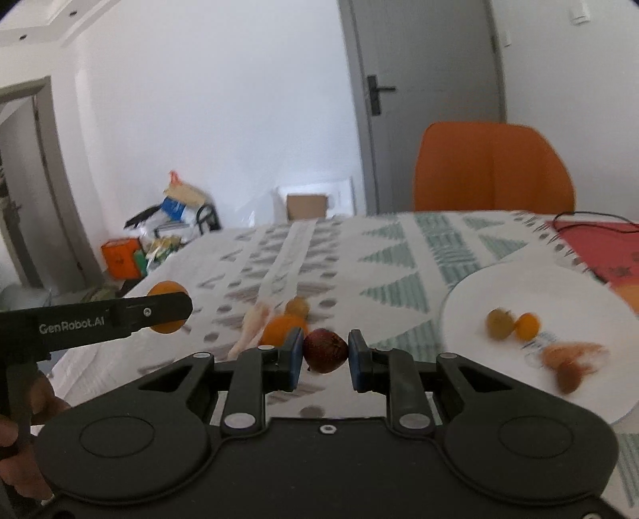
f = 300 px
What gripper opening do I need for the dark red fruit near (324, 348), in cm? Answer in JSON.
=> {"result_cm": 2}
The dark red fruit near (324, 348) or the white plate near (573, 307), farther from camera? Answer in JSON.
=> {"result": "white plate"}
